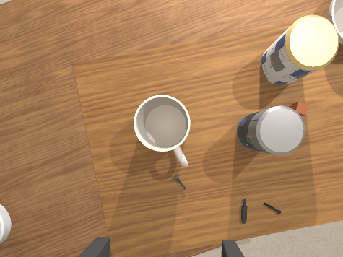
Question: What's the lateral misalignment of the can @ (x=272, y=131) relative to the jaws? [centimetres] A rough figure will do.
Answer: 13 cm to the right

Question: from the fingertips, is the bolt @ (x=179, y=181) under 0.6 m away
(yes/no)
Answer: Yes

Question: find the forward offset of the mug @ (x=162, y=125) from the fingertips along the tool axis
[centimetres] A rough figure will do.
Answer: 30 cm

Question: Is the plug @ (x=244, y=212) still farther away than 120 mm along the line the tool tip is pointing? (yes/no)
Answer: Yes

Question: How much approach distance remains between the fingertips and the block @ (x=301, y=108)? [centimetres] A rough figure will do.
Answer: 29 cm

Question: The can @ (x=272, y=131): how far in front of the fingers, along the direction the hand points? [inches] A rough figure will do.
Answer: 7 in

